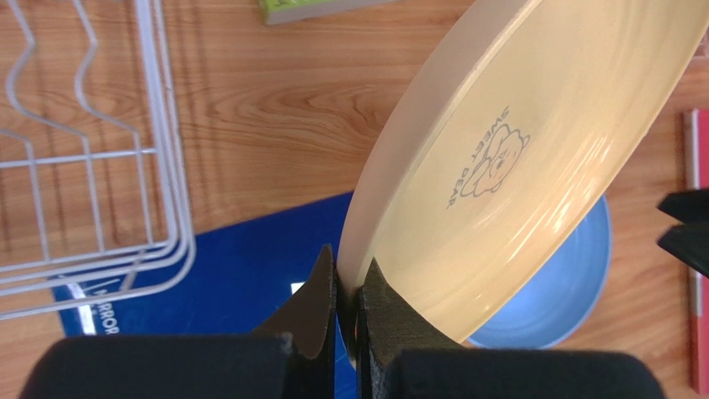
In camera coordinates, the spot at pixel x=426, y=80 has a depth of 93 mm.
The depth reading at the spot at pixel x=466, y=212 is 172 mm.
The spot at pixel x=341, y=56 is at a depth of 349 mm.
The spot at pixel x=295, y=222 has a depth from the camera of 329 mm.
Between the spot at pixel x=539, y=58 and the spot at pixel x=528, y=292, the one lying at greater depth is the spot at pixel x=528, y=292.
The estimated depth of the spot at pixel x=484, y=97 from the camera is 135 mm.
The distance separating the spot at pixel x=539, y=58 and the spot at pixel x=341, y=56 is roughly 232 mm.
